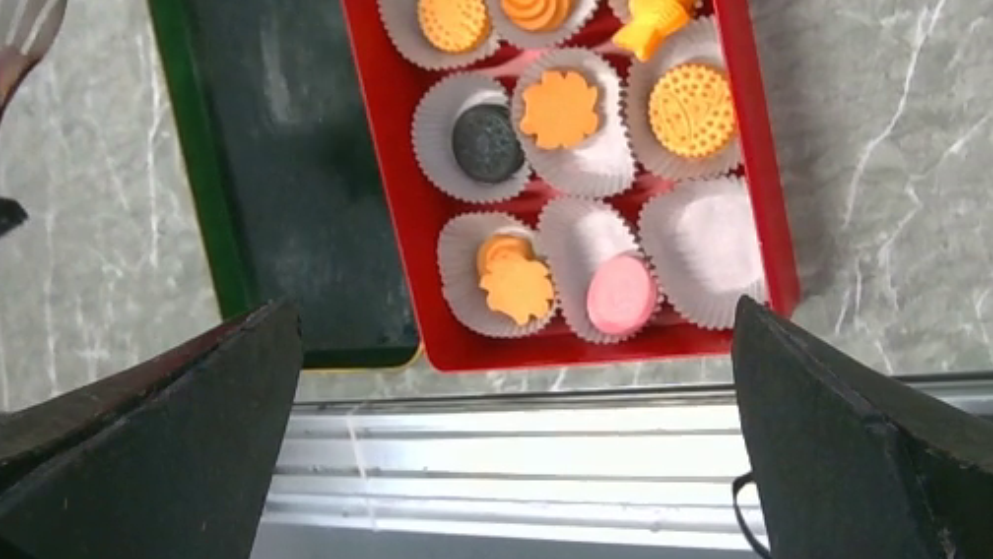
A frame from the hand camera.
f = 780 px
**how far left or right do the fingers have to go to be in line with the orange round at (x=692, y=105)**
It's 81 millimetres to the right.

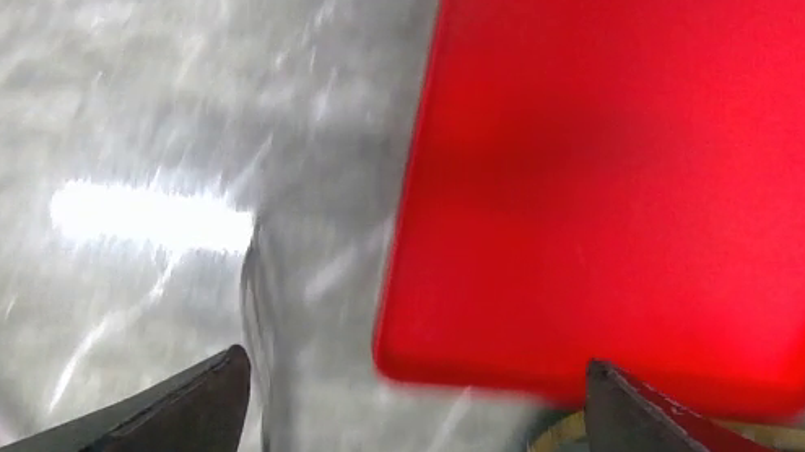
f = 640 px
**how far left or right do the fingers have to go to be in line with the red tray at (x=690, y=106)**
It's 91 millimetres to the right.

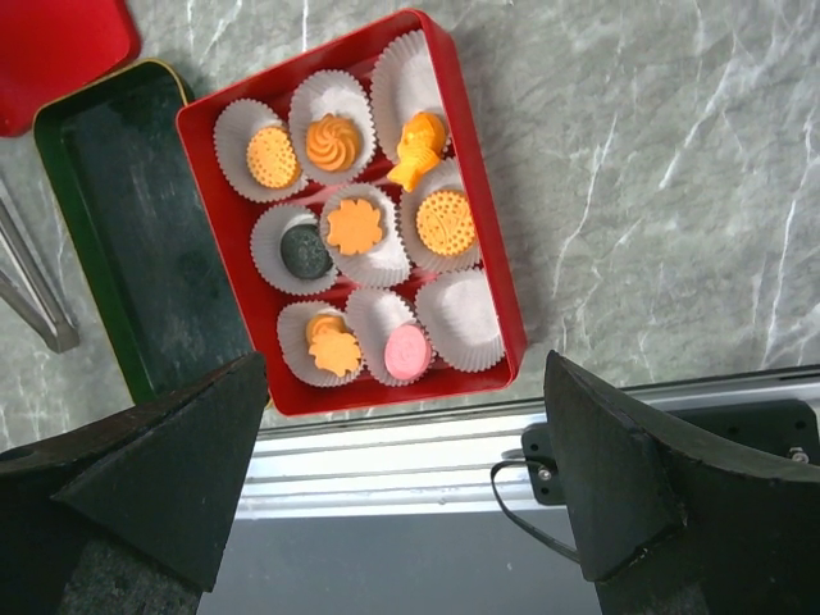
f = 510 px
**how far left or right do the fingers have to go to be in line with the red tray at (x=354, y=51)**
It's 41 millimetres to the left.

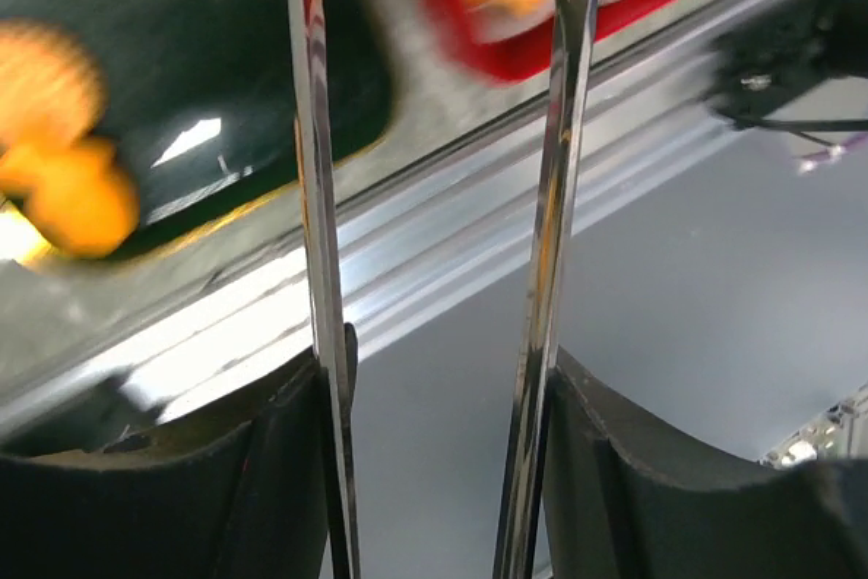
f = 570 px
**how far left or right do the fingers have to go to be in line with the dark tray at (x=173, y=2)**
It's 120 millimetres to the left.

